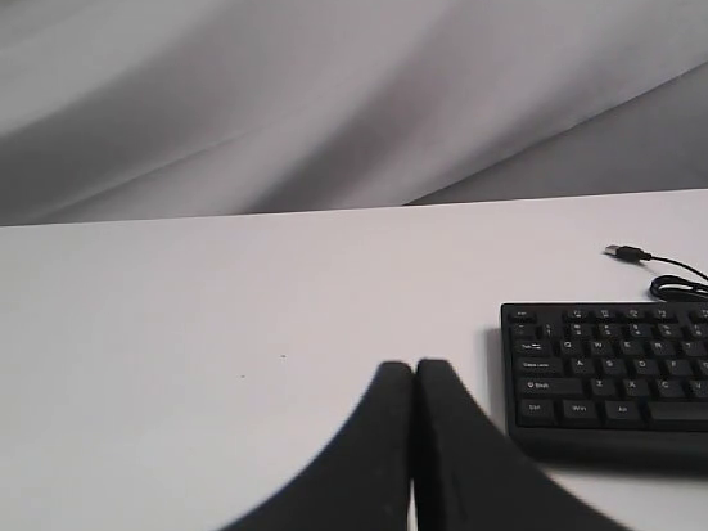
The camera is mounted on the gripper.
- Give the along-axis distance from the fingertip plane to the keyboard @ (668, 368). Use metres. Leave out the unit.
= 0.230
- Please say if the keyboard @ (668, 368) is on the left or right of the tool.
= right
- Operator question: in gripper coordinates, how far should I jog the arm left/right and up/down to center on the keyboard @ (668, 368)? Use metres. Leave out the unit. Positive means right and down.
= 0.152, 0.119
